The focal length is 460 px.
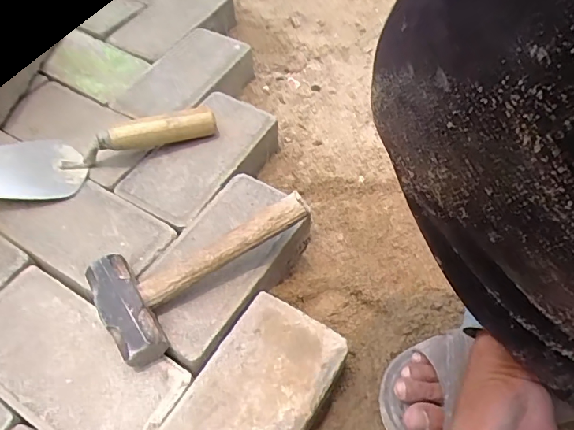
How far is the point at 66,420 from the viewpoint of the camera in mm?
386

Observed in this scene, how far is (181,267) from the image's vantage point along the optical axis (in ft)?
1.373

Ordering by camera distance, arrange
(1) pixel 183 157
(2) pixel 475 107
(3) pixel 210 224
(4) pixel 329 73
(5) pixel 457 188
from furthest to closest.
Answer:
1. (4) pixel 329 73
2. (1) pixel 183 157
3. (3) pixel 210 224
4. (5) pixel 457 188
5. (2) pixel 475 107

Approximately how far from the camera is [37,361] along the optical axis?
0.416 metres

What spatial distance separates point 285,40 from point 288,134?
0.755 ft

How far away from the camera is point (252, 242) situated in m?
0.429

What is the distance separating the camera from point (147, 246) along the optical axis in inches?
18.93

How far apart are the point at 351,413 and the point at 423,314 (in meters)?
0.132

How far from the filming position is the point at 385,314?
496 mm

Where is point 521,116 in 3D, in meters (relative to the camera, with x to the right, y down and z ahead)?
(0.064, -0.027, 0.125)

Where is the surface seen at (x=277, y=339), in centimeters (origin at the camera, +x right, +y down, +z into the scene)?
(-0.9, 11.5, 42.8)

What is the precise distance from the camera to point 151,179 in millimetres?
530

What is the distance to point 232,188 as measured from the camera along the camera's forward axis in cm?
52.6

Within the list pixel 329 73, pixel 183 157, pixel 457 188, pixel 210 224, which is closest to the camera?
pixel 457 188

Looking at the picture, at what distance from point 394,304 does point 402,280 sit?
3.1 centimetres

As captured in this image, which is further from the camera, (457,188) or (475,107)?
(457,188)

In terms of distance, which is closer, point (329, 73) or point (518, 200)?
point (518, 200)

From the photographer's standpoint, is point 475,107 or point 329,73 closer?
point 475,107

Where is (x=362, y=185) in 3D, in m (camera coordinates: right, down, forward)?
(0.099, -0.039, 0.604)

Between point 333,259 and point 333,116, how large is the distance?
256 mm

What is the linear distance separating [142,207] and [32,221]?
0.114 m

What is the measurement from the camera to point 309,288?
501 millimetres

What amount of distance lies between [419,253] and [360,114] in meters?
0.247
